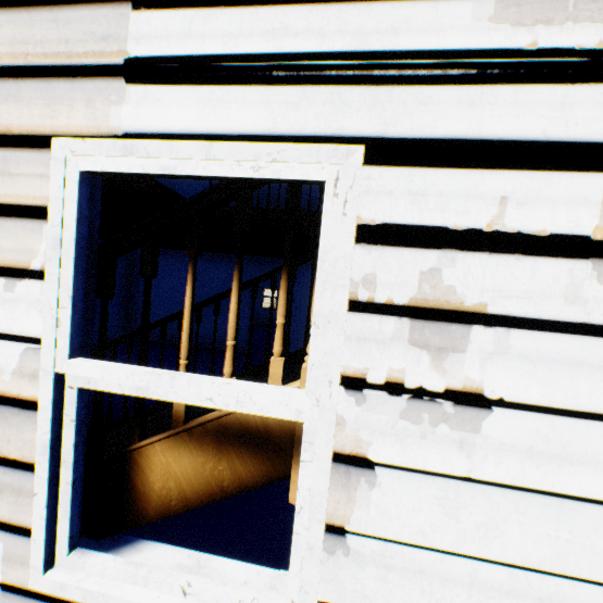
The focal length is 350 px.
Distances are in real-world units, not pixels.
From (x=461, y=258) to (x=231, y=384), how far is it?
0.78 metres

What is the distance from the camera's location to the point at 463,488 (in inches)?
38.9

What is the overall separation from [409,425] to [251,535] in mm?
2660

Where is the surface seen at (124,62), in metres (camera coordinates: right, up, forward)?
(-0.57, 0.77, 1.16)

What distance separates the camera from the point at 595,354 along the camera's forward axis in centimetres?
93

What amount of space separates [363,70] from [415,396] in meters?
0.96

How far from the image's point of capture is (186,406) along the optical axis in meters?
1.38

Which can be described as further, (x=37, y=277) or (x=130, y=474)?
(x=130, y=474)

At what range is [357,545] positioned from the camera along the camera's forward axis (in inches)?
40.9

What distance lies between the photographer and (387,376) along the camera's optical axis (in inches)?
40.3

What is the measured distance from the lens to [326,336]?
1.04m

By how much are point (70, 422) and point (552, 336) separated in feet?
5.24

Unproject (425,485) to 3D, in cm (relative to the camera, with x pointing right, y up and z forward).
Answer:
(37, -54, 101)

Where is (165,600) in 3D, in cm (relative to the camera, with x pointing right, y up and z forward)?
(-47, -104, 116)

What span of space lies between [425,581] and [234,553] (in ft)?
7.46

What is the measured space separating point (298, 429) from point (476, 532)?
0.62 metres

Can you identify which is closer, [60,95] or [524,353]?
[524,353]

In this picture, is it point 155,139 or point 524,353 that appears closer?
point 524,353

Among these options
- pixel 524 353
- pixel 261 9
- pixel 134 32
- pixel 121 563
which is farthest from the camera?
pixel 121 563

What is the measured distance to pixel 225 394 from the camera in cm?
110

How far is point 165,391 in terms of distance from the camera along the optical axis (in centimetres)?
119

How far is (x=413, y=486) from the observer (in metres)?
1.01

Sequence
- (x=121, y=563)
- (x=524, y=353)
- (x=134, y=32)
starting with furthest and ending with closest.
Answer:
(x=121, y=563), (x=134, y=32), (x=524, y=353)
